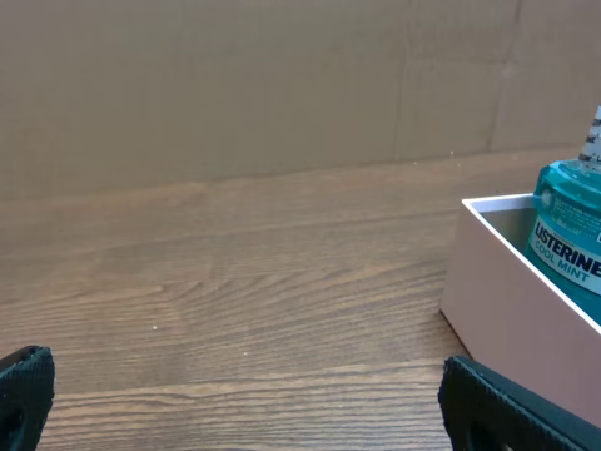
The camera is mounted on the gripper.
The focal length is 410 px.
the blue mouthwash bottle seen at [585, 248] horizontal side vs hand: right
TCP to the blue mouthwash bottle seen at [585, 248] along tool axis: 13.3cm
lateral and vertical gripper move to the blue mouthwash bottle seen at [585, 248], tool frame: right 19.7cm; down 4.1cm
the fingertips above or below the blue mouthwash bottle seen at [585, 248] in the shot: below
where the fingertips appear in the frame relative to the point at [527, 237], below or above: below
